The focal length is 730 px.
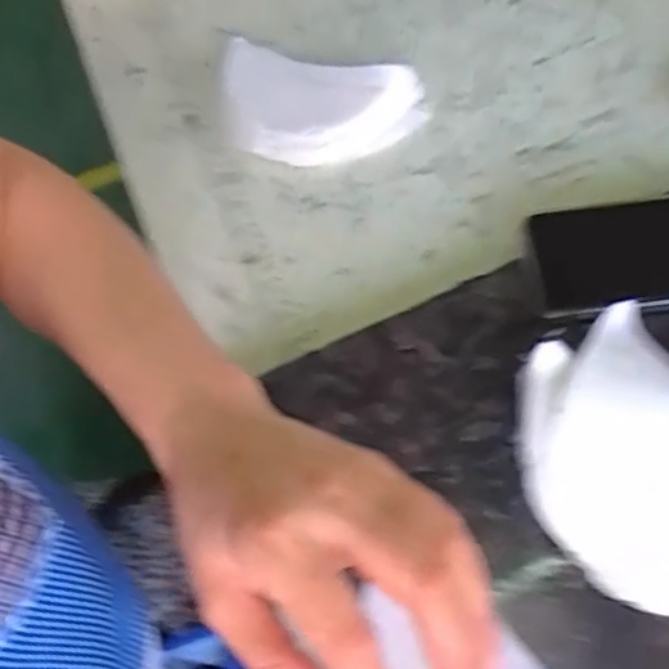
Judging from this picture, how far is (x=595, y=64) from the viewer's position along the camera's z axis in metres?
0.547

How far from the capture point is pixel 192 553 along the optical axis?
273 mm

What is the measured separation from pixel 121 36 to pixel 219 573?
500mm

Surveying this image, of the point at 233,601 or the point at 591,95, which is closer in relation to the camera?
the point at 233,601

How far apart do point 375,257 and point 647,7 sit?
1.034 ft

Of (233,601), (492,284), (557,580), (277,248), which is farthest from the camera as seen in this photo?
(277,248)

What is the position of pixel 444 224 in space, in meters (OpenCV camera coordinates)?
(0.077, -0.076, 0.503)

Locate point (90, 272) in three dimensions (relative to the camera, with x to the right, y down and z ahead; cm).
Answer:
(-11.2, -2.9, 34.8)

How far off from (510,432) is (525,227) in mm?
140

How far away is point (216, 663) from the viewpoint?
42.5 cm

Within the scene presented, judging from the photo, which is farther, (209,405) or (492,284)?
(492,284)

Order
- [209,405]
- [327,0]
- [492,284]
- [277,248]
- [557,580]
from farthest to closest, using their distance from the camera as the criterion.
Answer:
[327,0]
[277,248]
[492,284]
[557,580]
[209,405]

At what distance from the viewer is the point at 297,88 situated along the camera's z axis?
554mm

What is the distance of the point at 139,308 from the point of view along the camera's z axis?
0.337 meters

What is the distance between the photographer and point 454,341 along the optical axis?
43.1cm

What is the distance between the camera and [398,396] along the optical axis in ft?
1.382

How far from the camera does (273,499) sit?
24.9cm

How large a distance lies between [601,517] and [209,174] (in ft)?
1.187

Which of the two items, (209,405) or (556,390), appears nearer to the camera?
(209,405)

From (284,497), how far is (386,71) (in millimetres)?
368

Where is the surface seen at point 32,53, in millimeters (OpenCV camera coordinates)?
(-818, -765, 2075)

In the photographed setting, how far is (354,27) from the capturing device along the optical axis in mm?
609

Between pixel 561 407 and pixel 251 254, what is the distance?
0.782 ft
